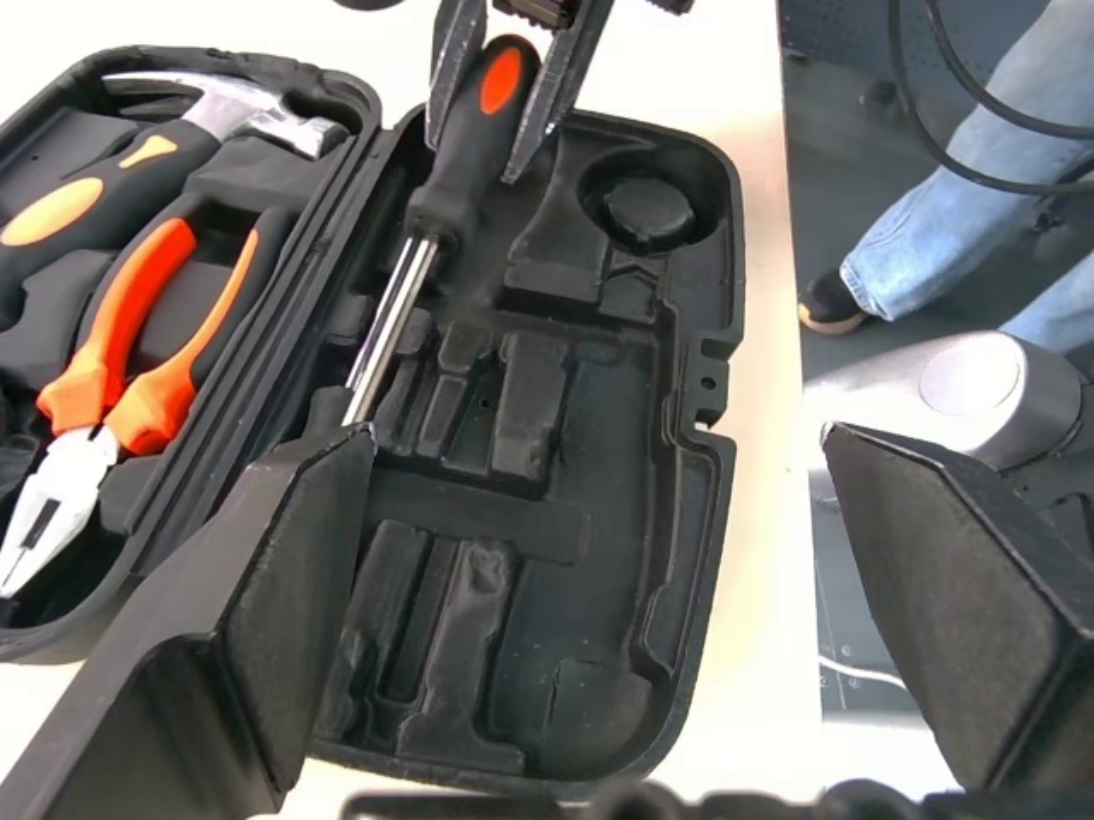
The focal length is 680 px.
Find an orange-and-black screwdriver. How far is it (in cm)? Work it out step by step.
Location: (484, 118)
Edge pixels: (409, 220), (462, 243)
Size in pixels = √((462 − 409)² + (243 − 220)²) = 58 px
Physical size ≈ 1.8 cm
Depth = focal length × physical size ÷ size in pixels = 680 × 1.8 ÷ 58 = 21.1 cm
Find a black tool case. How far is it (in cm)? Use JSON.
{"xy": [544, 503], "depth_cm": 21.3}
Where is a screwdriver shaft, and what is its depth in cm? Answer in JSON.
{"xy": [419, 251], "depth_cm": 21.3}
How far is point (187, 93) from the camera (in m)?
0.286
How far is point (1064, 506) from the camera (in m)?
0.317
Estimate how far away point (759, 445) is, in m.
0.234
